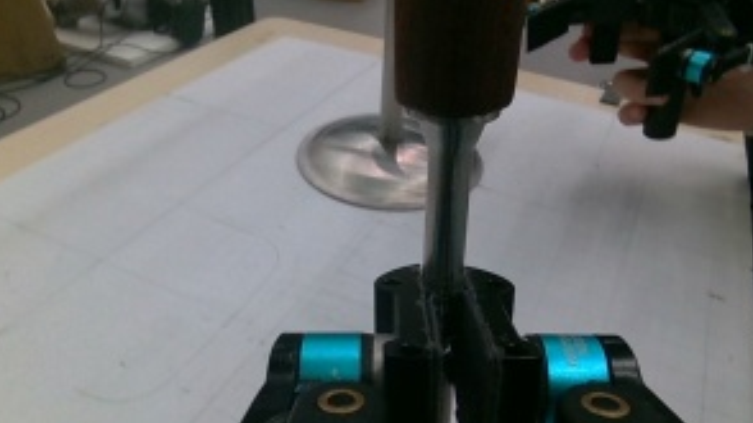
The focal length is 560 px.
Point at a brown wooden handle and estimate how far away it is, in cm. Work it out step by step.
Location: (457, 14)
Opposite edges: (395, 48), (518, 48)
Apparent span = 518 - 395 = 123 px
Actual span: about 1.9 cm
Depth = focal length * actual span / apparent span = 560 * 1.9 / 123 = 8.7 cm
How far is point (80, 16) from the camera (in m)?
2.238
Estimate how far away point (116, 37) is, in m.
2.238
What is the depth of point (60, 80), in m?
1.992
